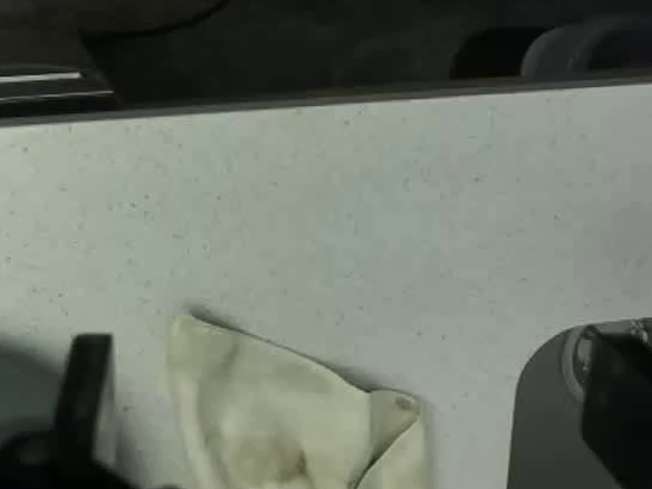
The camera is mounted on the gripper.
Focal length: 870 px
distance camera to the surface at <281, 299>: 20 in.
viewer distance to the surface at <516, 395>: 23 in.
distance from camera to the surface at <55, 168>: 18 in.
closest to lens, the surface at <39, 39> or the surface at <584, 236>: The surface at <584, 236>.
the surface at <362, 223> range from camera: 21 in.
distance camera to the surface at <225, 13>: 51 in.
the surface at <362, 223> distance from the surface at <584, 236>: 6 in.
